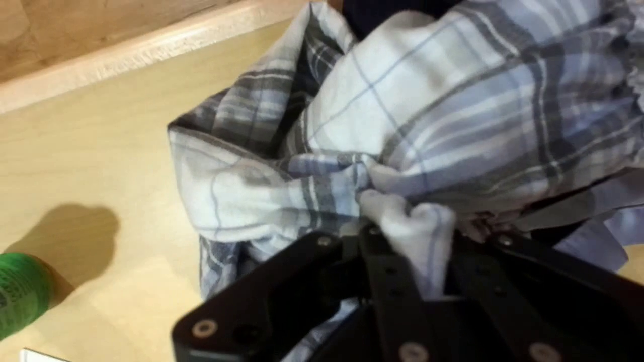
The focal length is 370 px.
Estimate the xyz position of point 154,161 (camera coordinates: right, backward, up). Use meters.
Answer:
(-0.139, -0.302, 0.017)

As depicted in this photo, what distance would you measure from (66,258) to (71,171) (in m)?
0.083

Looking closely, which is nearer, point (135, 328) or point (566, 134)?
point (566, 134)

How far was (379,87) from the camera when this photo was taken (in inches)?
5.94

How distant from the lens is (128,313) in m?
0.341

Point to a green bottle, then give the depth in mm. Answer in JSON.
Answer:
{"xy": [23, 294], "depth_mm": 308}

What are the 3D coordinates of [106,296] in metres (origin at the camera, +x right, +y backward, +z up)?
(-0.200, -0.340, -0.105)

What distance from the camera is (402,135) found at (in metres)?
0.149

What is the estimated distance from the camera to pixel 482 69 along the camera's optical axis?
0.464 ft

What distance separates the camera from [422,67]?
5.70 inches

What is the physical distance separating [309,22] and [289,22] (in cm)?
7.1

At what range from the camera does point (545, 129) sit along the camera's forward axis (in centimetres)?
14.5

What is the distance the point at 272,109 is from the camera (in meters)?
0.190

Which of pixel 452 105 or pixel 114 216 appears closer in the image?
pixel 452 105

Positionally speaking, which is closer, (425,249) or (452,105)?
(425,249)

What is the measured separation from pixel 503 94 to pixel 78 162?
0.323m

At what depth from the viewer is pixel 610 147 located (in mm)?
148

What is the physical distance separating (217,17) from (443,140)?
20.7 centimetres
